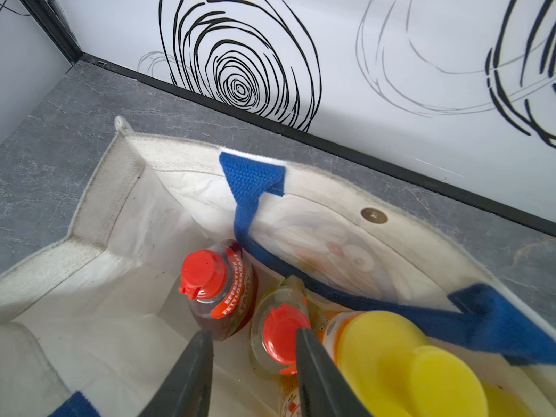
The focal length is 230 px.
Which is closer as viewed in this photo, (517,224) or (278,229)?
(278,229)

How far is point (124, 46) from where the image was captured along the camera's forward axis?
458 millimetres

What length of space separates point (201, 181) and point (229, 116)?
31.0 cm

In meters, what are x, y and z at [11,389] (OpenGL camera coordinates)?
(-0.123, -0.078, -0.094)

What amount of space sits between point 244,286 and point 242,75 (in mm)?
358

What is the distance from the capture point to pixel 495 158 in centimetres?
36.5

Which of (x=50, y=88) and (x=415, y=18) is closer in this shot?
(x=415, y=18)

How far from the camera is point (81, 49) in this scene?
0.51 metres

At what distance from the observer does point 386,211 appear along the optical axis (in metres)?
0.13

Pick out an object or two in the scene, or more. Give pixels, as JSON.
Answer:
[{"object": "yellow-green bottle", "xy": [278, 292]}]

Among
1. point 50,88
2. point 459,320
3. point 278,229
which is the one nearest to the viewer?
point 459,320

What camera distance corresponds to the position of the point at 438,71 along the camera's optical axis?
0.992 feet

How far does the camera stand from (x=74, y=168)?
15.06 inches

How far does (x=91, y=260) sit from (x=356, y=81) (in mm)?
372

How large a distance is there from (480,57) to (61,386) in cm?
44.0

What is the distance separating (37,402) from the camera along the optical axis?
0.10 meters

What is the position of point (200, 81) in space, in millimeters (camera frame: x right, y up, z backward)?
(-160, 241, -457)

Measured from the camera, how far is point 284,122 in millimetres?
460
